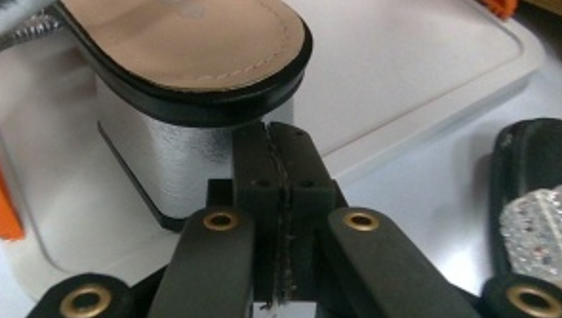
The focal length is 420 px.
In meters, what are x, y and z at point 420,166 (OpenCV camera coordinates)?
(0.054, 0.003, 0.167)

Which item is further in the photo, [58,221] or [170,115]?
[58,221]

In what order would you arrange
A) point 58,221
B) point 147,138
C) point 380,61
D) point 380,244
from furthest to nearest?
point 380,61, point 58,221, point 147,138, point 380,244

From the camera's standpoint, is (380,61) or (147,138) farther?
(380,61)

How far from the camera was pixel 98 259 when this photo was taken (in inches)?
4.49

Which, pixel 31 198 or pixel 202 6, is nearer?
pixel 202 6

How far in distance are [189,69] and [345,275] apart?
0.049 m

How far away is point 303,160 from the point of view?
0.089 metres

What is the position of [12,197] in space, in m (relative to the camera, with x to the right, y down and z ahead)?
(-0.083, 0.012, 0.120)

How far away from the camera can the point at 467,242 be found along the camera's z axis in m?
0.151

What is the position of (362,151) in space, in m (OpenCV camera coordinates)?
(0.029, -0.003, 0.154)

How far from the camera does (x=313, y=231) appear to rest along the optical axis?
0.269 ft

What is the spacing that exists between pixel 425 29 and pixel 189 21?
0.145 meters

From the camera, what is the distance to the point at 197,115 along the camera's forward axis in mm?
82

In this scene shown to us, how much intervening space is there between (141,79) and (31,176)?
7.4 cm

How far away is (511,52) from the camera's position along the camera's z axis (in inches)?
7.98

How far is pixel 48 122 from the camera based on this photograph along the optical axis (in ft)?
0.458

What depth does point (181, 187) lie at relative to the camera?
0.098m

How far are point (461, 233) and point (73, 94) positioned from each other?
0.151 meters

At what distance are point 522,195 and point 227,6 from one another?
0.114 metres

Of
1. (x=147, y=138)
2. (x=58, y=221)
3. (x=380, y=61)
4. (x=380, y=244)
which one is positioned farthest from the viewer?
(x=380, y=61)

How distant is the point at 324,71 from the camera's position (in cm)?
17.7
